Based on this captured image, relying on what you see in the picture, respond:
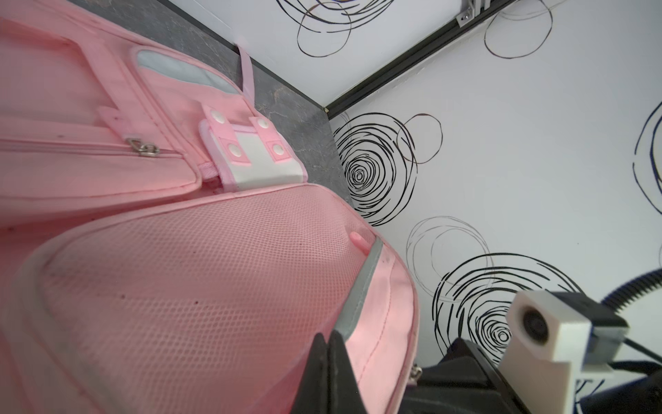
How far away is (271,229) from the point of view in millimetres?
183

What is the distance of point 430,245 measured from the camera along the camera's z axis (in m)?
0.60

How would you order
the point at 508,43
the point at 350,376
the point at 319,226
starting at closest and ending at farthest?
the point at 350,376, the point at 319,226, the point at 508,43

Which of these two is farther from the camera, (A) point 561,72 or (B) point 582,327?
(A) point 561,72

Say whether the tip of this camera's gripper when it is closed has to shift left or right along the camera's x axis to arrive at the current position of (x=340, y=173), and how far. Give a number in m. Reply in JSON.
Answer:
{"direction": "right", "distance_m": 0.032}

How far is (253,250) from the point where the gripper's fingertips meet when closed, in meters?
0.09

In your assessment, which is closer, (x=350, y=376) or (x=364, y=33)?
(x=350, y=376)

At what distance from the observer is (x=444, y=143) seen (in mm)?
581

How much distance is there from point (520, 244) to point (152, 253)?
2.106ft

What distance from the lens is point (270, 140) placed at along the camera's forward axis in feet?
0.85

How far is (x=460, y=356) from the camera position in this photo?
187mm

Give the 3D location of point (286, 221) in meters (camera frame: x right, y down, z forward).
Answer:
(-0.036, 0.009, 0.200)

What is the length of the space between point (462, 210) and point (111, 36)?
25.23 inches

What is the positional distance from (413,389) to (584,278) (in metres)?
0.54

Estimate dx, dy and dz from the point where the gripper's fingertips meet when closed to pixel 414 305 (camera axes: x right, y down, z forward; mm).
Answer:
(61, 11, 68)

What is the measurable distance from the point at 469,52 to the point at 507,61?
8.4cm

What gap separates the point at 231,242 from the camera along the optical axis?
0.15 meters

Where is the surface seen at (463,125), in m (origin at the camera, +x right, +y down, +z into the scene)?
(0.327, -0.193, 0.561)

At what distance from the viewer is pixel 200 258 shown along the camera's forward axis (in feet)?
0.46

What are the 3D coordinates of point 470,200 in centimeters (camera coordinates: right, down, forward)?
(33.9, -2.1, 55.4)

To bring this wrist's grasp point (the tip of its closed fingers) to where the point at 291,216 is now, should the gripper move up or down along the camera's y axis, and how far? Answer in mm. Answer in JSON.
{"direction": "up", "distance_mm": 46}

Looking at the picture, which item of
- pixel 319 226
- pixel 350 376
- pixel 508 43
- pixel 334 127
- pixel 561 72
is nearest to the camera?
pixel 350 376

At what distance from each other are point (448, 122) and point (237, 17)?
1.653 feet

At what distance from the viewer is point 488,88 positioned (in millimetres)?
535

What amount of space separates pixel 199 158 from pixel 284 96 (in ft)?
1.24

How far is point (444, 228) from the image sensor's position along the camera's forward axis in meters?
0.58

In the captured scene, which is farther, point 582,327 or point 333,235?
point 333,235
